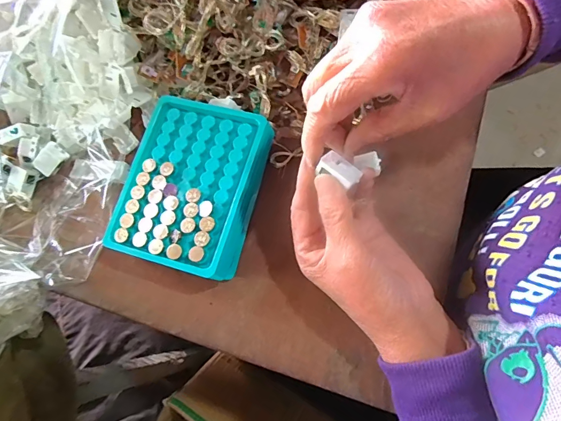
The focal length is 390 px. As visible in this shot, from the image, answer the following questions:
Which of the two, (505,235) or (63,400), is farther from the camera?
(63,400)

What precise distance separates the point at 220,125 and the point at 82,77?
13.5cm

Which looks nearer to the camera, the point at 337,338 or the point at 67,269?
the point at 337,338

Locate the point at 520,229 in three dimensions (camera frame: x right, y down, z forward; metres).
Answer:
(0.160, 0.013, 0.260)

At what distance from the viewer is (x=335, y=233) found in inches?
9.64

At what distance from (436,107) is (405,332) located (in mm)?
135

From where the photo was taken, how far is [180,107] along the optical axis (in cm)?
32.1

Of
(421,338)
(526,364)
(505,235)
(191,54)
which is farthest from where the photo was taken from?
(191,54)

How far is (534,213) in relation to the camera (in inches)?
10.17

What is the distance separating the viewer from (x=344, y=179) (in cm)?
24.4

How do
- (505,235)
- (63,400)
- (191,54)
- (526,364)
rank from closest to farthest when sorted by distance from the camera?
(526,364)
(505,235)
(191,54)
(63,400)

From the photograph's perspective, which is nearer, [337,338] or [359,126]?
[359,126]

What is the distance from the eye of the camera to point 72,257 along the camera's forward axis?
326 millimetres

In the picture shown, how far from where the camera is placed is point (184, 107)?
32.0 cm

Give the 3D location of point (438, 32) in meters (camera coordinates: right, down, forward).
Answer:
(0.074, -0.084, 0.183)

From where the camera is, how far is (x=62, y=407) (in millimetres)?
407

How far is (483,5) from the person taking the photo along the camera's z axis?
19.1 cm

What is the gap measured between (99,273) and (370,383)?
0.237 meters

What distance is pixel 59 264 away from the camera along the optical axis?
320mm

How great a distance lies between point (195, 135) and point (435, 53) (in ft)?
0.634

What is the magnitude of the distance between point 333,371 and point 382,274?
0.091 meters

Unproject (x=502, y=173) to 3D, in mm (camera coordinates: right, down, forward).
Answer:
(290, -49, 508)

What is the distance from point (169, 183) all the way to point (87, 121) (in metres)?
0.112
